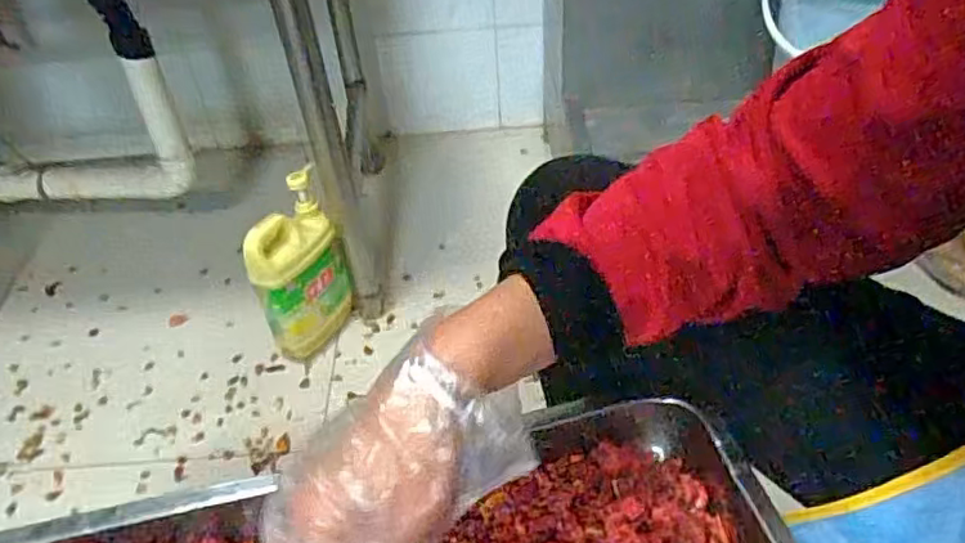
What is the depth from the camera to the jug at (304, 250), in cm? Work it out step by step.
Edge pixels: (287, 175), (344, 325)
True size across the view ≈ 22.0 cm
Size in pixels = sqrt((344 - 287)^2 + (325 - 175)^2) = 160 px
Focal length ≈ 720 px
Depth = focal length * true size / size in pixels = 720 * 22.0 / 160 = 99.0 cm
